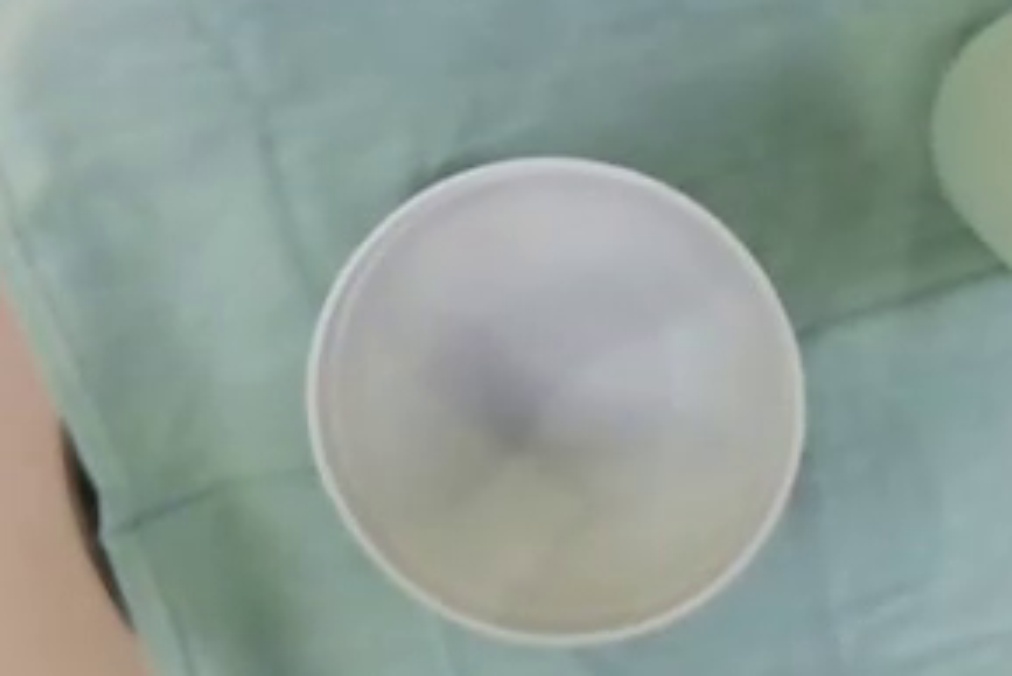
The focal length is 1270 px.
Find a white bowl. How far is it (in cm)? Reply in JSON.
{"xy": [551, 369], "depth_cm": 31.9}
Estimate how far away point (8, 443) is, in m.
0.334
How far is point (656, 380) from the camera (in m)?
0.317
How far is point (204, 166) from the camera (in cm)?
31.8
